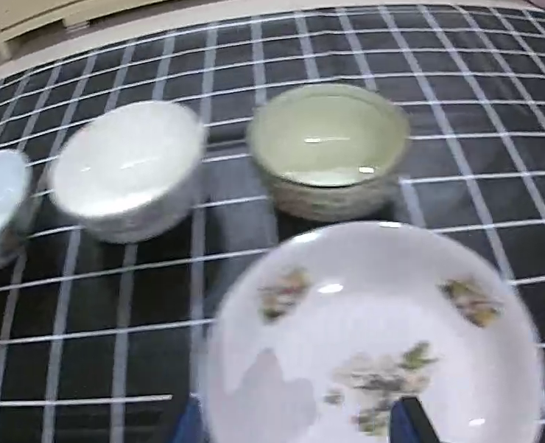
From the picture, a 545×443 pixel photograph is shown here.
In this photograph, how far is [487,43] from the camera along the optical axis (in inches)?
17.93

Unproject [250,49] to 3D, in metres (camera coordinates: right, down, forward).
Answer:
(-0.025, -0.192, 0.477)

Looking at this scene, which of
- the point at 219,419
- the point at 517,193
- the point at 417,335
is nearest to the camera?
the point at 219,419

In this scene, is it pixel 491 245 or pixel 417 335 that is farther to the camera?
pixel 491 245

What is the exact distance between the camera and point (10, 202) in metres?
0.343

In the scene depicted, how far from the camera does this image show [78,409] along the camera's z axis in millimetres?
252

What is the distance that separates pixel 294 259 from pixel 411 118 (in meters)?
0.196

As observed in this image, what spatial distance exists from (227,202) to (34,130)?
26.8cm

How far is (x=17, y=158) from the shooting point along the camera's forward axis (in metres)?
0.330

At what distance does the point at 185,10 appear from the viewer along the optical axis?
61.15 inches

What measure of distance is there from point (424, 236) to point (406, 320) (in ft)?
0.167

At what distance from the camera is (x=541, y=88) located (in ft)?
1.310

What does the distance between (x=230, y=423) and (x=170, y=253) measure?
0.143 m

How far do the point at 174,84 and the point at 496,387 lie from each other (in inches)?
15.89

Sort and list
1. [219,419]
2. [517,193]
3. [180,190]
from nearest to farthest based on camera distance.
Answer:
1. [219,419]
2. [180,190]
3. [517,193]

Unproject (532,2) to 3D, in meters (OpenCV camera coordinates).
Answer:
(1.015, -0.931, 1.453)

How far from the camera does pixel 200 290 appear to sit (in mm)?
296

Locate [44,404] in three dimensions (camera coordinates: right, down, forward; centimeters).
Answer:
(-15.5, 11.6, 25.6)

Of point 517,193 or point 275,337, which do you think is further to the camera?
point 517,193

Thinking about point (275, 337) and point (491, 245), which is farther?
point (491, 245)

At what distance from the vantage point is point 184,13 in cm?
153.3

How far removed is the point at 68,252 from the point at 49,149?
0.148 m

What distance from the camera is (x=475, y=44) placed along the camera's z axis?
0.455 meters
